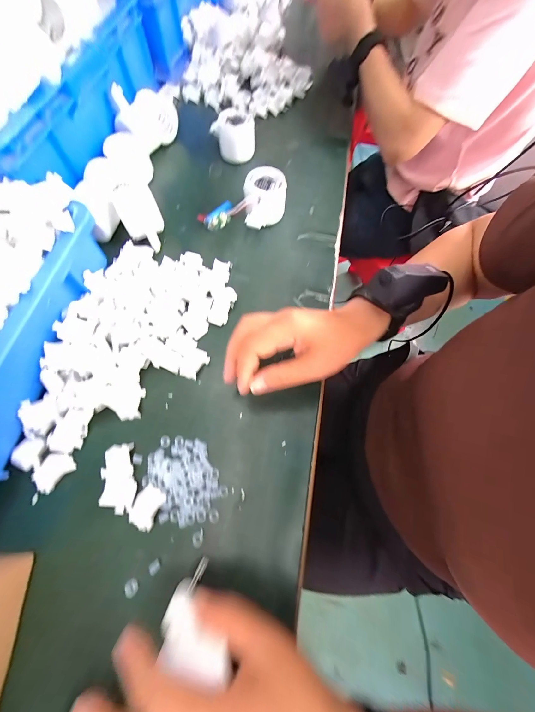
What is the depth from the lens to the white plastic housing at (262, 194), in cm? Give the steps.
Opposite edges: (264, 165), (264, 228)
Real span across the view ≈ 9.1 cm
Span in pixels = 228 - 165 = 63 px
Focal length ≈ 250 px
Distance from the camera = focal length · real span / span in pixels = 250 · 9.1 / 63 = 36.1 cm
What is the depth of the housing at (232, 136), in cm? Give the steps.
Opposite edges: (232, 108), (232, 164)
Real span across the view ≈ 9.5 cm
Span in pixels = 164 - 108 = 56 px
Distance from the camera = focal length · real span / span in pixels = 250 · 9.5 / 56 = 42.4 cm
